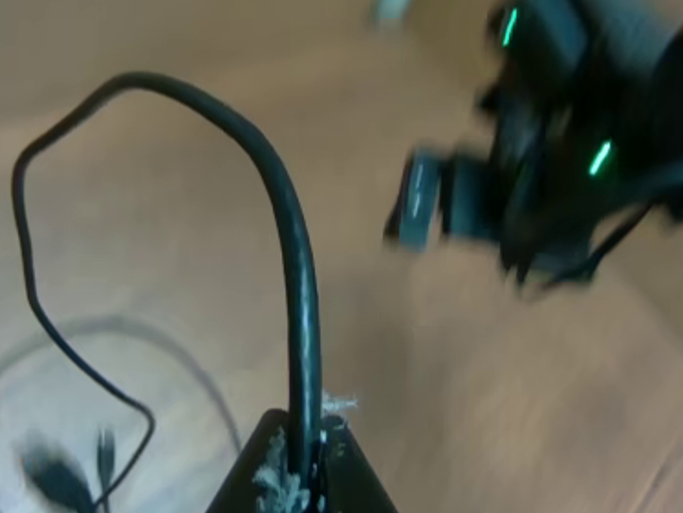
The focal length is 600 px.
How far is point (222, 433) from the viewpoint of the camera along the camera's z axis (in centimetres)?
56.9

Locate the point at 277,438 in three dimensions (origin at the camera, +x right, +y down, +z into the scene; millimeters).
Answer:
(-9, 25, 82)

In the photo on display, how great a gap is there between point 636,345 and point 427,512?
415 mm

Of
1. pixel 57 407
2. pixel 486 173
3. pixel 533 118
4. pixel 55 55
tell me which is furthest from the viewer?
pixel 55 55

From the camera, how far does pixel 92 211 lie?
2.054 ft

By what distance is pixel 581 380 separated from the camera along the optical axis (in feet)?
2.528

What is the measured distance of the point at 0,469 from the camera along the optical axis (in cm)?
48.4

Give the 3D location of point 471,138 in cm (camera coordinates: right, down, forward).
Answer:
(20.2, -18.5, 93.2)

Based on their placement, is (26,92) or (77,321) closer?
(77,321)

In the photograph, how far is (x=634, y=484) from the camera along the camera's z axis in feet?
2.374

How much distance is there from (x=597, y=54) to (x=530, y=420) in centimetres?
52.0

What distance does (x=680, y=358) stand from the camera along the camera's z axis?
33.86 inches

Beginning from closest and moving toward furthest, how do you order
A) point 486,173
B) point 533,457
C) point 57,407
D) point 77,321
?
point 486,173 < point 57,407 < point 77,321 < point 533,457

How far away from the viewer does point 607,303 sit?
2.812 ft

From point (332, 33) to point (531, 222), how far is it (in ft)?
2.215

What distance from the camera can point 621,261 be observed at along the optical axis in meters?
0.880

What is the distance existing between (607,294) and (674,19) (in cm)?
37.0

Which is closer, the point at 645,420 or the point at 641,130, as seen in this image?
the point at 641,130

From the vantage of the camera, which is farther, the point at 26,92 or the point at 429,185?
the point at 26,92

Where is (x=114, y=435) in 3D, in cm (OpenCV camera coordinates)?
(-20.4, 16.0, 53.1)

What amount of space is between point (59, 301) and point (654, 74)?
528mm

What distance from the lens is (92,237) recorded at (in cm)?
61.2

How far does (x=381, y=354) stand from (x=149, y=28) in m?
0.457
